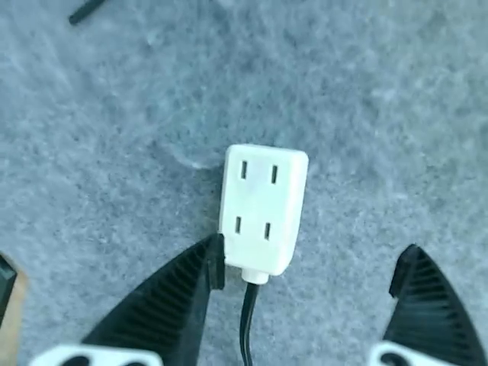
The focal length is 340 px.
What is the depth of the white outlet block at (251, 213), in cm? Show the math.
Actual size ≈ 3.2 cm
Endpoints: (220, 209), (299, 220)
Size in pixels = √((299 − 220)² + (220 − 209)²) = 80 px
Depth = focal length × actual size / size in pixels = 340 × 3.2 / 80 = 13.6 cm
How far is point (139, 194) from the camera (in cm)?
14.7
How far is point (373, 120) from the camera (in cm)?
14.1
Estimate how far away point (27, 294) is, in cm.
15.5
